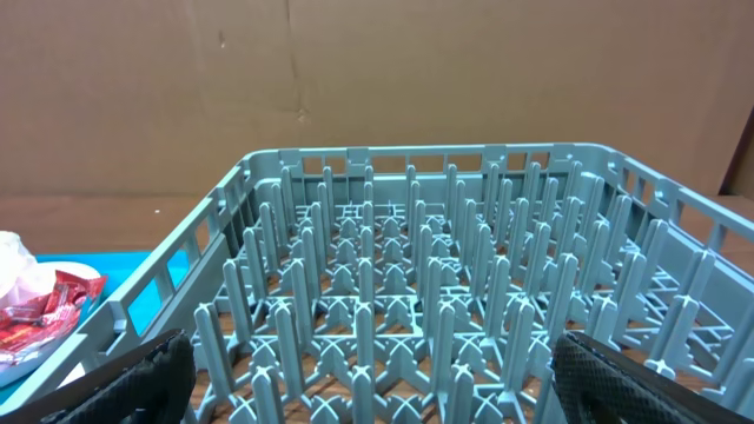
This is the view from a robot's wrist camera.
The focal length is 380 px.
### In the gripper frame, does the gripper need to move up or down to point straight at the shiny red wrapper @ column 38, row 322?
down

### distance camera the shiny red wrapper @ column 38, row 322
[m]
0.319

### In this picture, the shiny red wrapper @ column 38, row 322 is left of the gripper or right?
left

